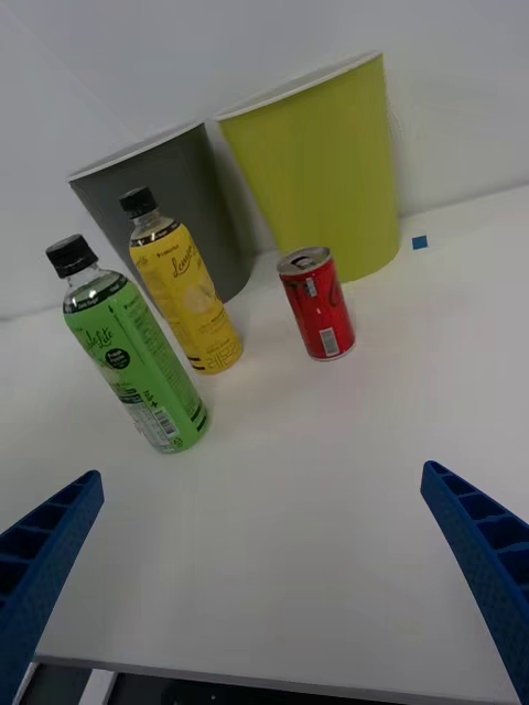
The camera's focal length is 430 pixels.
the yellow bottle located at x=168, y=260 tip-to-tip length ... 206 mm.
the green bottle located at x=110, y=320 grasp width ... 57 mm.
the red can located at x=313, y=288 tip-to-tip length ... 111 mm.
the yellow bottle located at x=168, y=260 aperture needed ... 61 mm.
